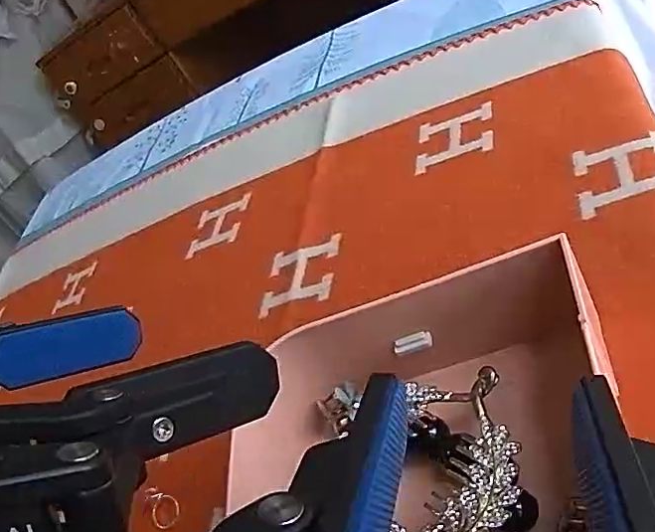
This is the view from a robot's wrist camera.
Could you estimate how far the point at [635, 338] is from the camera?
7.9 inches
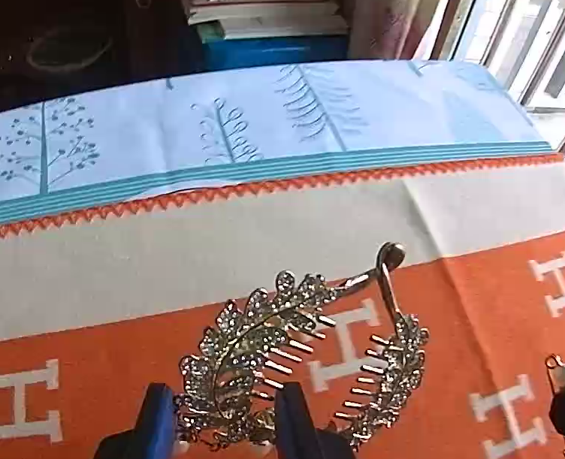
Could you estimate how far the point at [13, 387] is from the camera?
7.9 inches
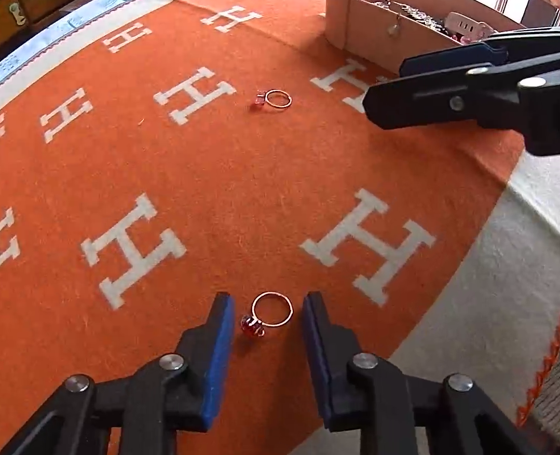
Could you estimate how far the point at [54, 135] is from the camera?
7.5 inches
